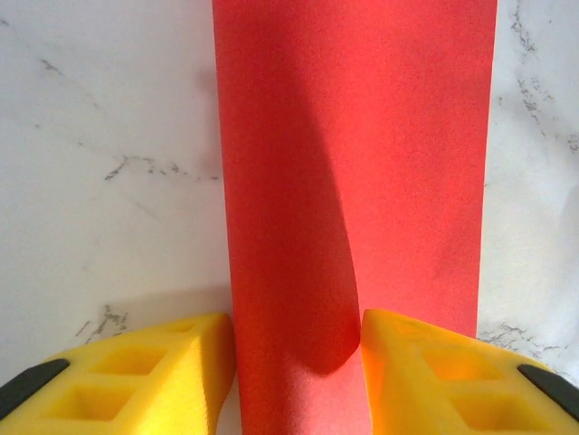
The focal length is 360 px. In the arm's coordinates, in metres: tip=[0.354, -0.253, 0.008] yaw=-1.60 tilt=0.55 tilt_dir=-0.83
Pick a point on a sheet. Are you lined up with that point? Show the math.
Sheet: at (407, 181)
Where the gripper would land: (291, 326)
Error right in the image ≈ 0.034 m
Error up in the image ≈ 0.038 m
Image right, in the arm's axes = (cos(yaw), sin(yaw)) = (cos(-1.60), sin(-1.60)) = (-0.029, -1.000)
Image up, in the arm's axes = (-sin(yaw), cos(yaw)) = (1.000, -0.029)
Move = error right × image right + error up × image up = 0.034 × (-0.029, -1.000) + 0.038 × (1.000, -0.029) = (0.037, -0.035) m
Target = tip + move = (0.354, -0.253) + (0.037, -0.035) = (0.391, -0.288) m
Distance to move = √(0.037² + (-0.035)²) = 0.051 m
Lined up (within 0.02 m)? 0.051 ≥ 0.02, so no
